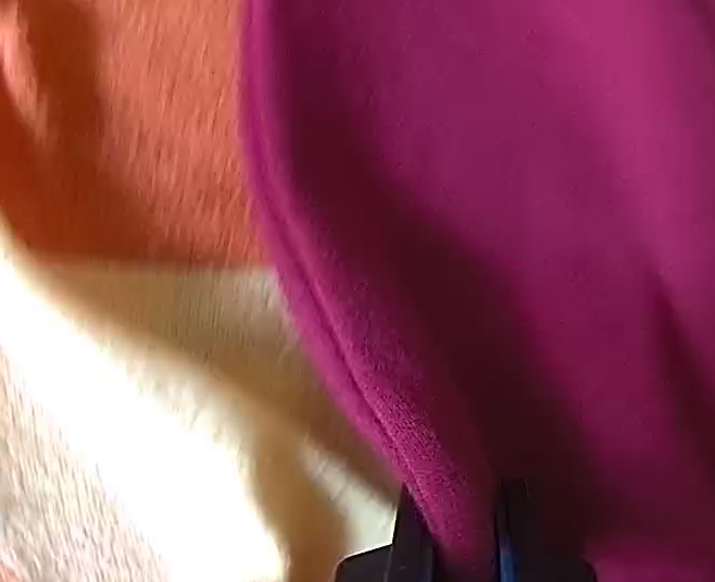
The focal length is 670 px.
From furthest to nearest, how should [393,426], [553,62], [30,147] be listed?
[553,62] > [30,147] > [393,426]

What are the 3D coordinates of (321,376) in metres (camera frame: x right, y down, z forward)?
(-0.007, 0.017, 0.134)

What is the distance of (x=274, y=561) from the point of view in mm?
119

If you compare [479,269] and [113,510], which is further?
[479,269]

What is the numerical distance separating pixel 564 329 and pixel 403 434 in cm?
5.0

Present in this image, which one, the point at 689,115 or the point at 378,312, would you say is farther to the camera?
the point at 689,115

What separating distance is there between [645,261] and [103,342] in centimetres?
12.1

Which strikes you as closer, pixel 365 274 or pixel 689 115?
pixel 365 274

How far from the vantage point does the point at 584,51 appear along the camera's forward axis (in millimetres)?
158

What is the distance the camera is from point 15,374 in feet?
0.395

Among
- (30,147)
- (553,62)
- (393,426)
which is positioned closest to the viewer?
(393,426)

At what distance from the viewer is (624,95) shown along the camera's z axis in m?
0.154

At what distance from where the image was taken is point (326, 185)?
0.442 feet

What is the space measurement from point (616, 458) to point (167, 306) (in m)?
0.099

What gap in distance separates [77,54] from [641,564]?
17.0 cm

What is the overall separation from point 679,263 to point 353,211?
0.078 m

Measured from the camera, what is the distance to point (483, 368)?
0.134 metres

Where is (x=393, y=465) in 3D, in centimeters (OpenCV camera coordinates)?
(0.6, 2.9, 11.1)

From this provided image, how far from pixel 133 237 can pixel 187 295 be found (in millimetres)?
17

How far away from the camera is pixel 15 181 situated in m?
0.129

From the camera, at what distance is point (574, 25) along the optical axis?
0.523 feet

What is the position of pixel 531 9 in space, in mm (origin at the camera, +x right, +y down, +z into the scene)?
(44, -76, 162)

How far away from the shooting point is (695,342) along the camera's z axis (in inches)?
5.59
